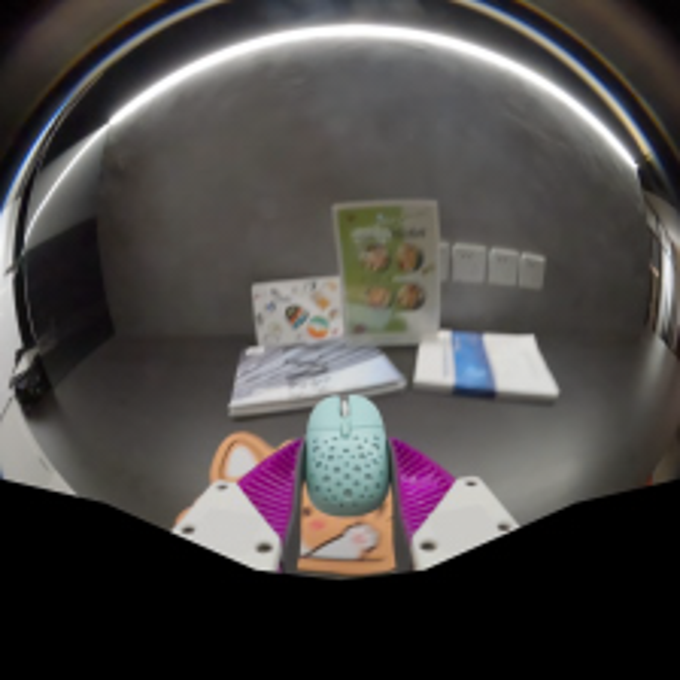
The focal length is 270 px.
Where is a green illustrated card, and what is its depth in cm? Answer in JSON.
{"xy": [387, 268], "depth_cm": 53.2}
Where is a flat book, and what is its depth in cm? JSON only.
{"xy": [311, 377], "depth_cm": 48.7}
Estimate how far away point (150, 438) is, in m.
0.338
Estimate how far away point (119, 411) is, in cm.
38.9
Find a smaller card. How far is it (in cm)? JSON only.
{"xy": [295, 305], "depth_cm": 62.1}
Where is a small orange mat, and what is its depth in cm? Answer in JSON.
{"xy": [341, 544], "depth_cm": 21.0}
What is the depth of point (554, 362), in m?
0.490
